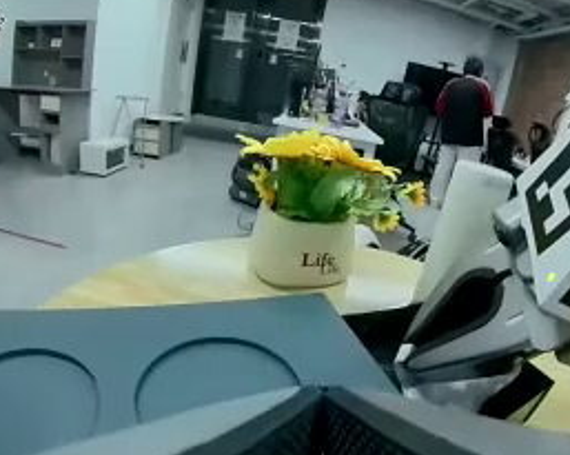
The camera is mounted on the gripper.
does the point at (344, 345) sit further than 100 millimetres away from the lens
yep
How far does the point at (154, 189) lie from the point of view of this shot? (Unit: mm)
about 2646 millimetres
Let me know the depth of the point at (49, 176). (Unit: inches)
about 99.9 inches
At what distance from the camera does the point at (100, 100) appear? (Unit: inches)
about 111.2 inches
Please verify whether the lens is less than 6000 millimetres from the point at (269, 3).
yep
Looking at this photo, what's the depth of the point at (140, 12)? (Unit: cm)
about 302.3 centimetres
